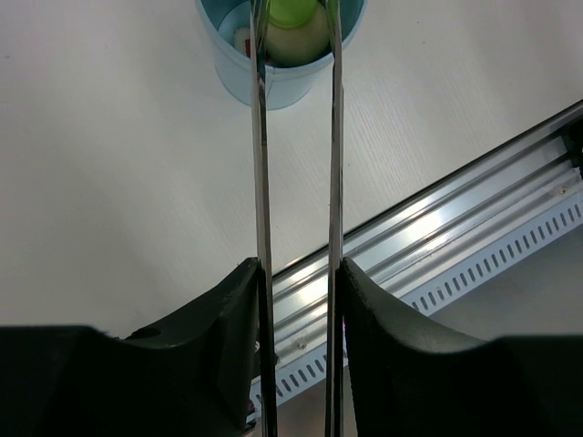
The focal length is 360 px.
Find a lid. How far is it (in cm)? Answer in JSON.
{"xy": [288, 14], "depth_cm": 27.7}
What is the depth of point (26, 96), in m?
0.33
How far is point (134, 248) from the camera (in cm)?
36.0
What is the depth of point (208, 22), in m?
0.20
